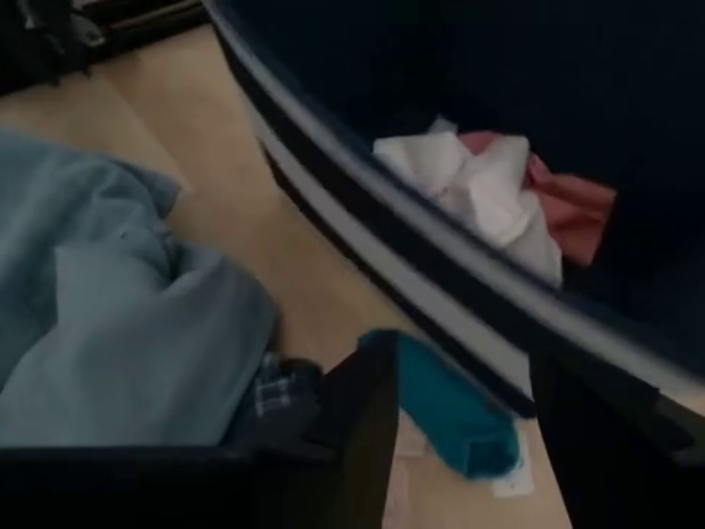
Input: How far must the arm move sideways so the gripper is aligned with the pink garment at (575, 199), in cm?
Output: Right: 14.7 cm.
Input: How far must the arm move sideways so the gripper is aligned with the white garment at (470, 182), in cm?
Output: Right: 3.6 cm.
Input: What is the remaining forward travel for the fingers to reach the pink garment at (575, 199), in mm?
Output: About 382 mm.
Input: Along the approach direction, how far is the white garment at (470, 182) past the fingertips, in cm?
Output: About 34.7 cm.
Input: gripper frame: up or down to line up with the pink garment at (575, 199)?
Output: Down.
